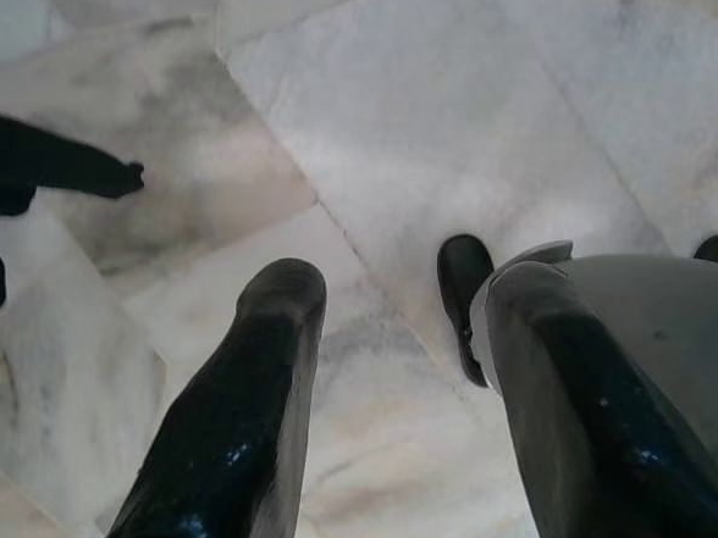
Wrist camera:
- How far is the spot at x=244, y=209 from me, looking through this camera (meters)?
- Somewhere near 0.628 meters.
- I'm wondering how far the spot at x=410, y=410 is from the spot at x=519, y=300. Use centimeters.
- Approximately 57.1 centimeters.
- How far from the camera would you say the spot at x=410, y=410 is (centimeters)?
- 62.7 centimeters, roughly.
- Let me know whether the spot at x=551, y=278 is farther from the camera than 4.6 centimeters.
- yes
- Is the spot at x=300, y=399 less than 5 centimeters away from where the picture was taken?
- no
